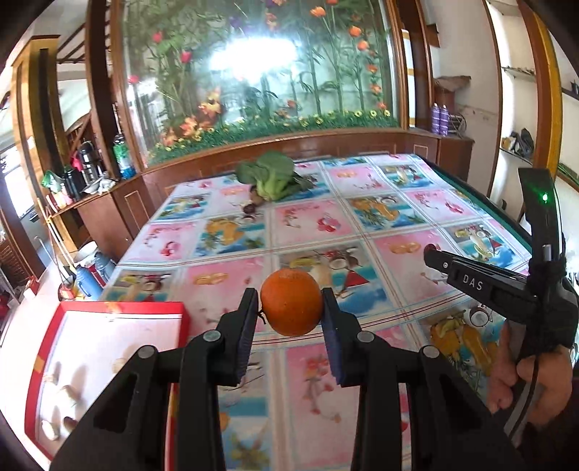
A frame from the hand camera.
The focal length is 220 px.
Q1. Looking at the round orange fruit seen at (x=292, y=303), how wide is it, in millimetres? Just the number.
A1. 30

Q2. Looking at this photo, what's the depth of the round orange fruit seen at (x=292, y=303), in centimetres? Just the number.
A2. 10.0

